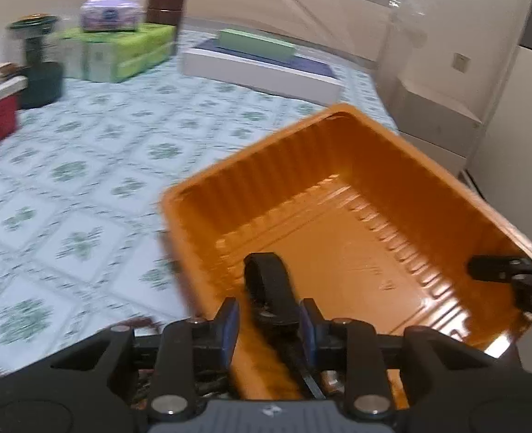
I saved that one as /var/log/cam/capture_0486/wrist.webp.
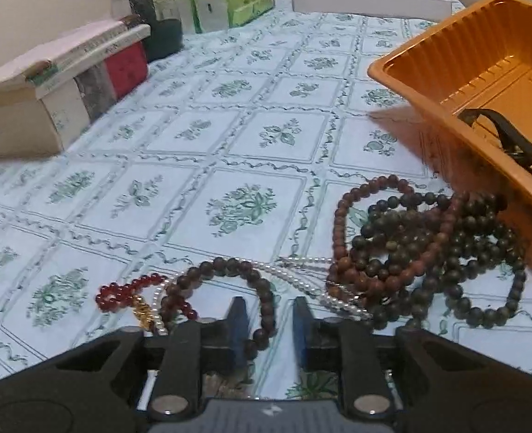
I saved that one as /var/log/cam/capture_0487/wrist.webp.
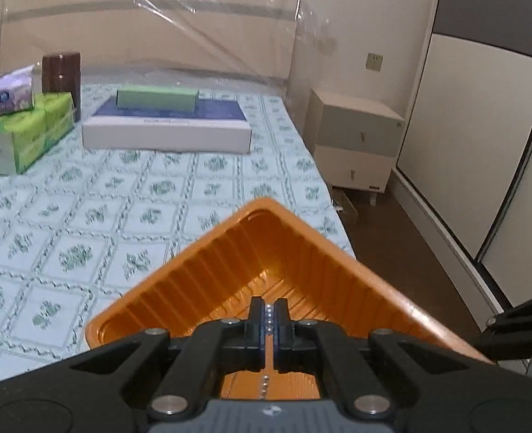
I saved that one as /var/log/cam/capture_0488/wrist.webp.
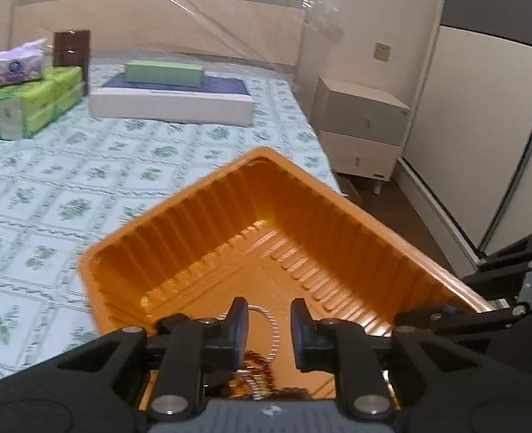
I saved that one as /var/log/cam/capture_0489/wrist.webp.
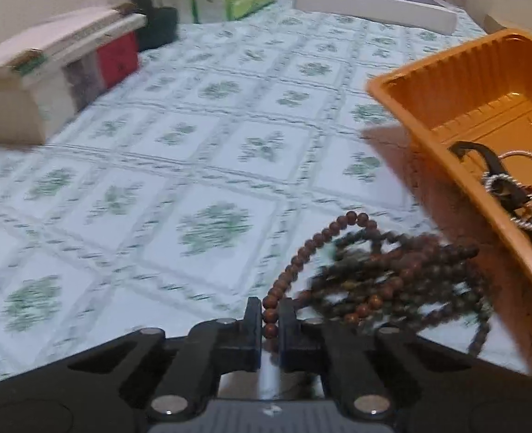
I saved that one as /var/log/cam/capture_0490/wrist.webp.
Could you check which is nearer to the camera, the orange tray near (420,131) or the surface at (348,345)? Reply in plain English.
That would be the surface at (348,345).
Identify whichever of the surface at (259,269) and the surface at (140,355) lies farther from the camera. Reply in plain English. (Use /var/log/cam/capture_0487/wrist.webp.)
The surface at (259,269) lies farther out.
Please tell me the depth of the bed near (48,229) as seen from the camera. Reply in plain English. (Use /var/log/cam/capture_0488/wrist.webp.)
Roughly 414 mm from the viewpoint.
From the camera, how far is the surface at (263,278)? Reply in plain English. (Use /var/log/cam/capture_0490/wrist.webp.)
I'd say 195 mm.
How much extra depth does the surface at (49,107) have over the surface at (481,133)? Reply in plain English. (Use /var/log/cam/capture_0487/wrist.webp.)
The surface at (49,107) sits 65 mm further back.
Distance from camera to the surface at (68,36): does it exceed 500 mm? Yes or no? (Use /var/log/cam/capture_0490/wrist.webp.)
No.
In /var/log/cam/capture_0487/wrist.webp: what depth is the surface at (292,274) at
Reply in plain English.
Approximately 181 mm.
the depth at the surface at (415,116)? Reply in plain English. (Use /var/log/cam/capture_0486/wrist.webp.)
It's roughly 1368 mm from the lens.
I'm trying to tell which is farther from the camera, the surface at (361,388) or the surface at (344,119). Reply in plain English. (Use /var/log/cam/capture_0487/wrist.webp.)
I'd go with the surface at (344,119).
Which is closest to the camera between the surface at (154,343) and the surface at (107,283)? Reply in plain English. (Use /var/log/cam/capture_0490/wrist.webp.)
That's the surface at (154,343).
